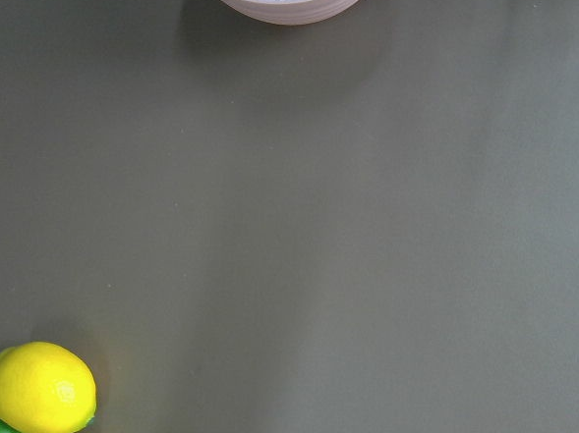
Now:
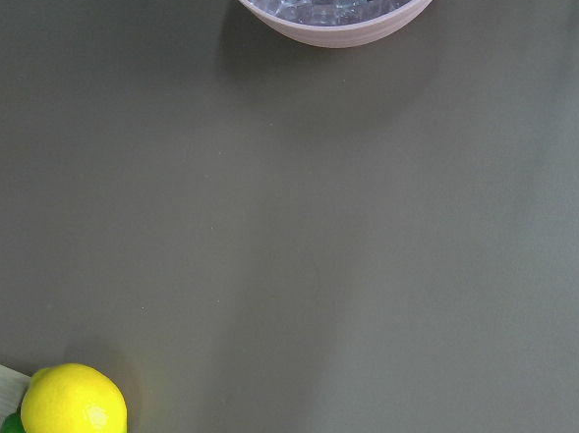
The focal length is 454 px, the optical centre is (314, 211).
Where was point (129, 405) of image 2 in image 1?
[97, 380]
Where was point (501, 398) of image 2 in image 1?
[458, 352]
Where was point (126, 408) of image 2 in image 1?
[94, 384]
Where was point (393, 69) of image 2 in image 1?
[348, 46]
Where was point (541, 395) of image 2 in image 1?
[494, 347]
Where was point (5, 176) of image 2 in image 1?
out of view
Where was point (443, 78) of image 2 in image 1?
[395, 53]
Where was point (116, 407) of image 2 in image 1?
[84, 382]
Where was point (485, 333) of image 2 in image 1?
[440, 292]
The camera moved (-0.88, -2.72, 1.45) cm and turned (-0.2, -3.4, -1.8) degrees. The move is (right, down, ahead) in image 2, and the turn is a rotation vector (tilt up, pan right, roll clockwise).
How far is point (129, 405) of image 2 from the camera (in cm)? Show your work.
In image 1: (97, 380)
Lens distortion: small
Without the rotation = (97, 380) rotated by (0.2, 3.4, 1.8) degrees = (124, 368)
Parallax in y = 368 − 405 = -37 px
Pixels from centre = 368 − 211 = 157 px
Depth = (focal length × move down − pixels from centre × move ahead) / parallax = (454 × (-2.72) − 157 × 1.45) / (-37) = (-1234.88 − 227.65) / (-37) = -1462.53 / (-37) = 39.5 cm
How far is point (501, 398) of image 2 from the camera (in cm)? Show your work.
In image 1: (458, 352)
Lens distortion: small
Without the rotation = (458, 352) rotated by (0.2, 3.4, 1.8) degrees = (483, 358)
Parallax in y = 358 − 398 = -40 px
Pixels from centre = 358 − 211 = 147 px
Depth = (focal length × move down − pixels from centre × move ahead) / parallax = (454 × (-2.72) − 147 × 1.45) / (-40) = (-1234.88 − 213.15) / (-40) = -1448.03 / (-40) = 36.2 cm
